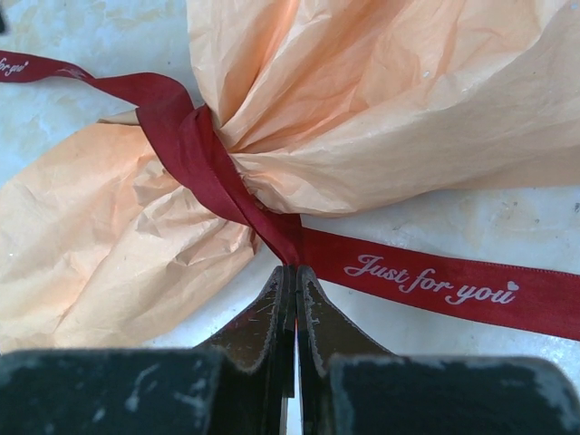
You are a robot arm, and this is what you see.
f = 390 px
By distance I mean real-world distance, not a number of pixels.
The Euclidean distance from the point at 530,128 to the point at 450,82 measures 3.0 cm.
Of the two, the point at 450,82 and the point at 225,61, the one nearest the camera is the point at 450,82.
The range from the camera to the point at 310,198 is 14.4 cm.
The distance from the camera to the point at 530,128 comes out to 11.5 cm.
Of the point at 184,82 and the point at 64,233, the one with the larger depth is the point at 184,82.
